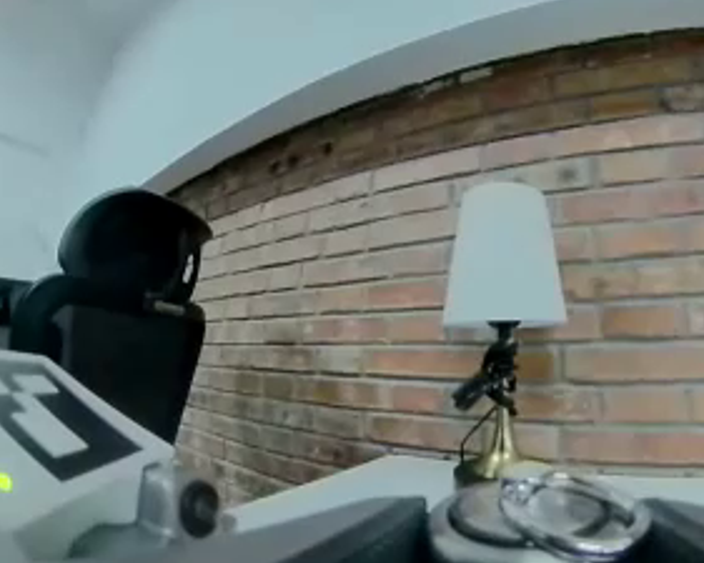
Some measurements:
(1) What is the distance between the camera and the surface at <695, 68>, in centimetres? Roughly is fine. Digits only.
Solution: 39
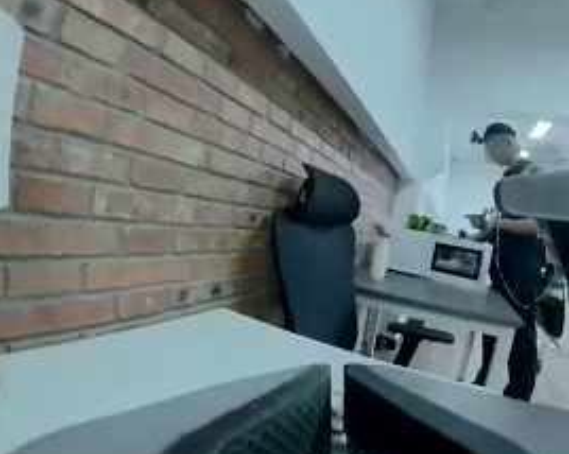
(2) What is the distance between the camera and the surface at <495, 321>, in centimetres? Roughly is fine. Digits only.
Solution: 100
